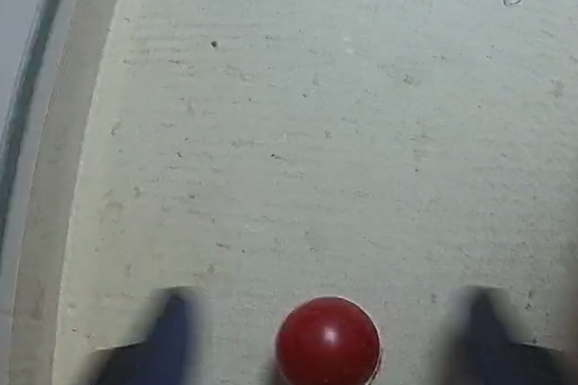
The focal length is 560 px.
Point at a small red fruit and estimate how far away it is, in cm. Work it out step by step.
Pixel: (330, 350)
Edge pixels: (276, 348), (380, 348)
Size in pixels = 380 − 276 = 104 px
True size ≈ 2.3 cm
Distance from the camera = focal length × true size / size in pixels = 560 × 2.3 / 104 = 12.4 cm
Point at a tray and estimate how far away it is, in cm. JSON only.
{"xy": [325, 53], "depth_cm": 15.4}
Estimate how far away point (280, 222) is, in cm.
14.0
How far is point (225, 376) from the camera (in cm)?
12.8
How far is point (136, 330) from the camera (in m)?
0.133
